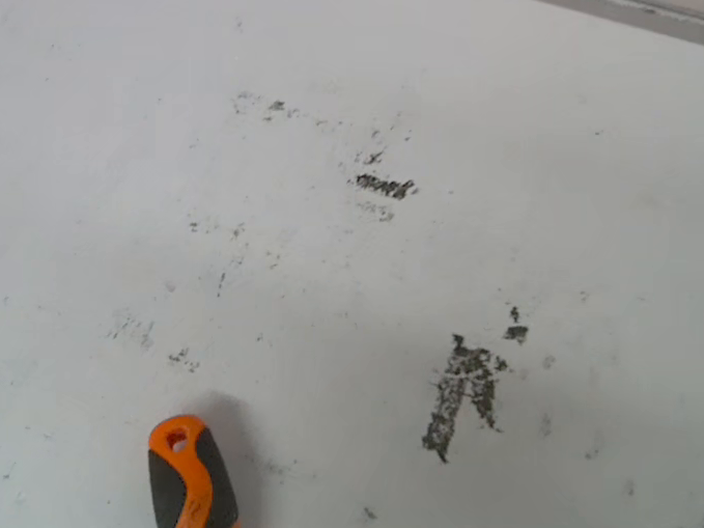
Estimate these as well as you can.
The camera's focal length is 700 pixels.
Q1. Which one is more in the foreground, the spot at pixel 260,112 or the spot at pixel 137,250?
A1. Closer: the spot at pixel 137,250

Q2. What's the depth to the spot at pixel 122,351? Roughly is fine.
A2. Roughly 26 centimetres from the viewpoint.

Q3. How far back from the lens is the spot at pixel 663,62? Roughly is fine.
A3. I'd estimate 37 centimetres.

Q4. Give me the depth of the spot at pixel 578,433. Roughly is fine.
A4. The depth is 27 centimetres.

